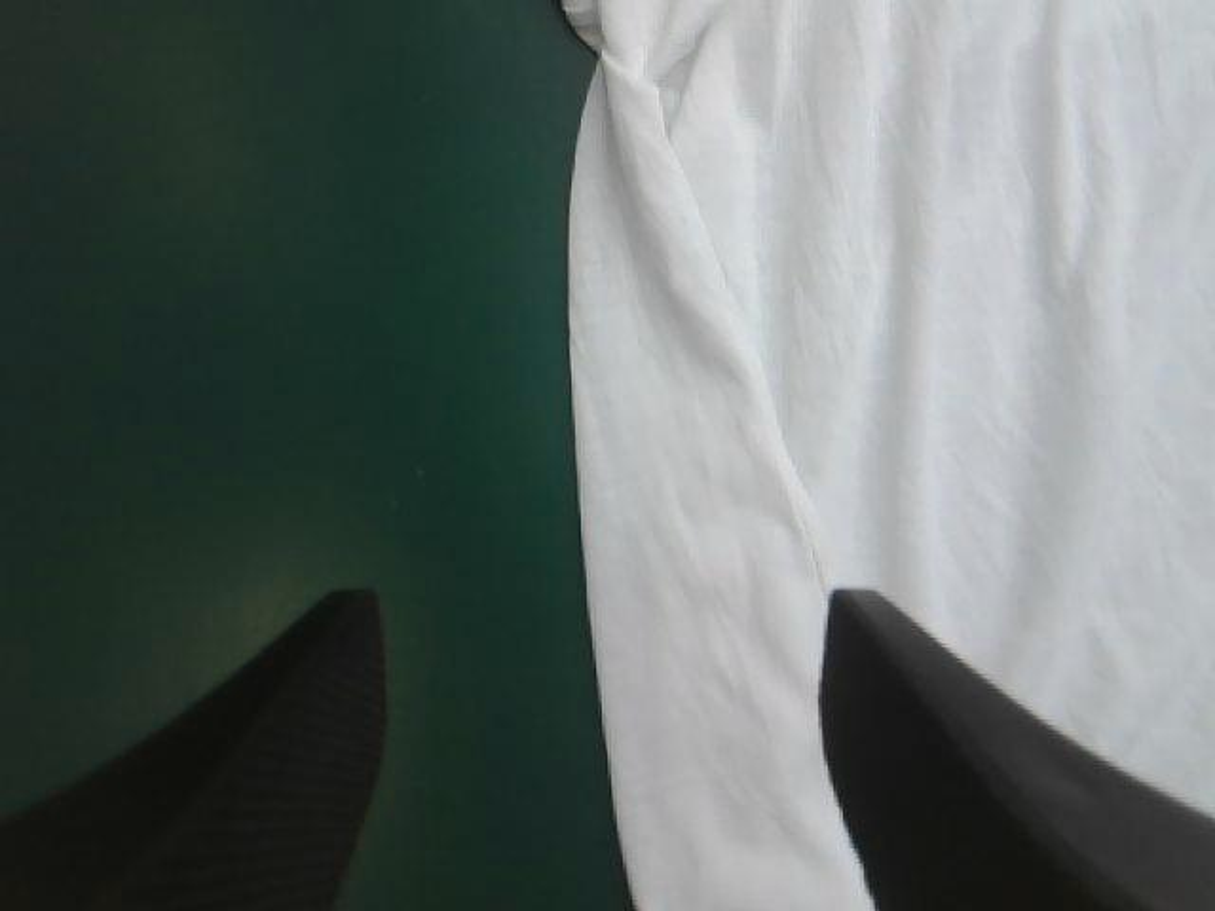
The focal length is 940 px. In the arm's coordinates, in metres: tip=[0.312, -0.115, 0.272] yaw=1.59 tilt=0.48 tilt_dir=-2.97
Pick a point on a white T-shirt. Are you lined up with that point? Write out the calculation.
White T-shirt: pixel (912, 285)
Going straight down, the gripper lands at: (653, 562)
Error right in the image ≈ 0.090 m
Error up in the image ≈ 0.090 m
Image right, in the arm's axes = (cos(yaw), sin(yaw)) = (cos(1.59), sin(1.59)) = (-0.019, 1.000)
Image up, in the arm's axes = (-sin(yaw), cos(yaw)) = (-1.000, -0.019)
Move = error right × image right + error up × image up = 0.090 × (-0.019, 1.000) + 0.090 × (-1.000, -0.019) = (-0.092, 0.088) m
New position = tip + move = (0.312, -0.115) + (-0.092, 0.088) = (0.220, -0.027) m
Length of the move = √((-0.092)² + 0.088²) = 0.127 m
Lined up (within 0.02 m)? 0.127 ≥ 0.02, so no
